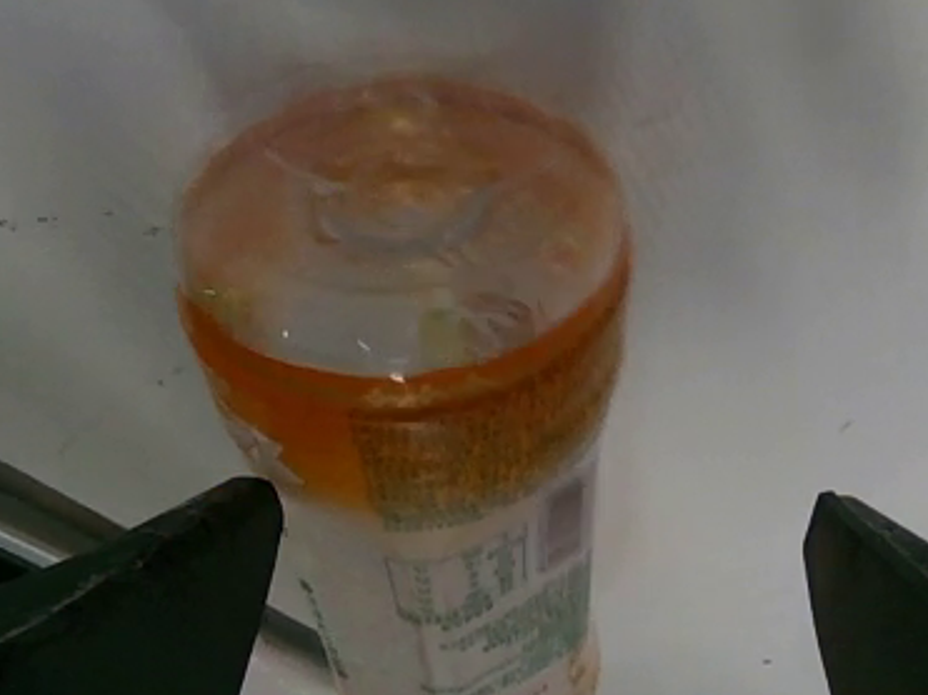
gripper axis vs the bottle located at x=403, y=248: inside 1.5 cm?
no
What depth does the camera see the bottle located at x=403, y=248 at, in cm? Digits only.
14.6
